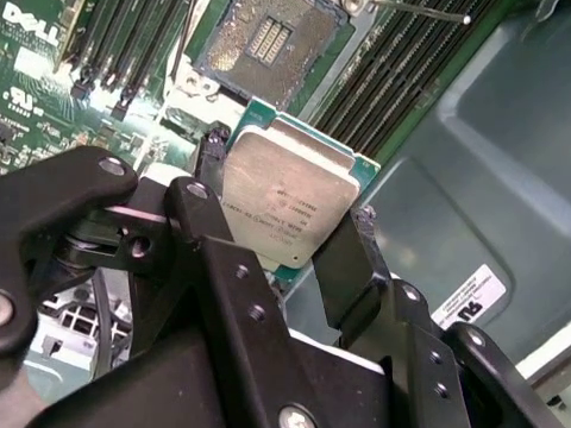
> How far away does the thin lever rod @ (444, 16) sit from the point where this was shot, in cm?
17.0 centimetres
> Please estimate how far the thin lever rod @ (444, 16) lies from the cpu @ (289, 181). In cm, please.
8.3 centimetres
> Find the depth of the cpu @ (289, 181). In cm, please.
14.9 centimetres
> Point (174, 303) or point (413, 240), which one's closer?
point (174, 303)
